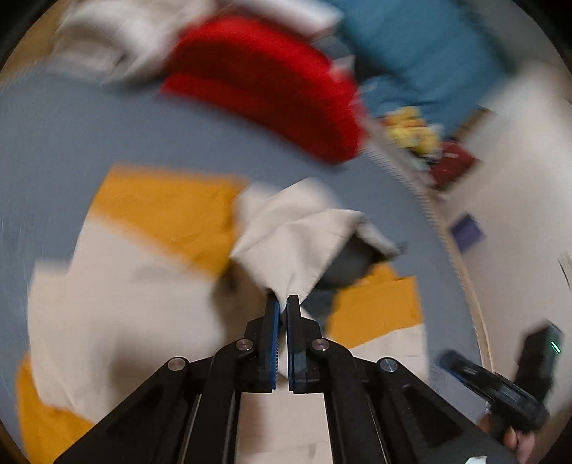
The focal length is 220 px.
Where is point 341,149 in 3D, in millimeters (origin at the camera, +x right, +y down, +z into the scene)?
(164, -247, 610)

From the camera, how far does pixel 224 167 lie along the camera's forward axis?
375 mm

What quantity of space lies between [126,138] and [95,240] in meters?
0.234

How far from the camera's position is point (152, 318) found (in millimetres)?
154

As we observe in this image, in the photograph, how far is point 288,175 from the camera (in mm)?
479

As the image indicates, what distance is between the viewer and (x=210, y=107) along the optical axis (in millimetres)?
500

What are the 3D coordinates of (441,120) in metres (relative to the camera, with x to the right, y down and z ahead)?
(1.394, -1.023, 1.428)

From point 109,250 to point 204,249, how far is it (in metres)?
0.104

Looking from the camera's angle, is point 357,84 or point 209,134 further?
point 357,84

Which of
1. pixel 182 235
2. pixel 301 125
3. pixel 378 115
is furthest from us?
pixel 378 115

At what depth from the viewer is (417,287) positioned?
513 millimetres

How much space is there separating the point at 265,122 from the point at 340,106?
21.3 cm

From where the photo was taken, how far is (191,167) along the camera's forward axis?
0.331m

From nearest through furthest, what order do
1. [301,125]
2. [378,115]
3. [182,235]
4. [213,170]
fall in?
[182,235], [213,170], [301,125], [378,115]

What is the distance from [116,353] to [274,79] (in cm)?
58.7

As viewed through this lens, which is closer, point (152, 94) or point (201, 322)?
point (201, 322)

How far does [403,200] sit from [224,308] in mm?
1003

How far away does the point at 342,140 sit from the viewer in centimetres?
57.9

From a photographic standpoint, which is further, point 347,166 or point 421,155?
point 421,155

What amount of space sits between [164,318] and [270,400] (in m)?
0.131

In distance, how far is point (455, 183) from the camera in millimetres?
1185

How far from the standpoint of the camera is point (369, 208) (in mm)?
622

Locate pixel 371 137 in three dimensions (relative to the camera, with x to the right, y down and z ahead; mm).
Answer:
(466, -520, 1066)
